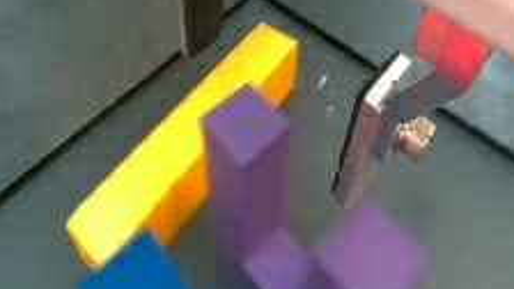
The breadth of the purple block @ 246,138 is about 0.039 metres.
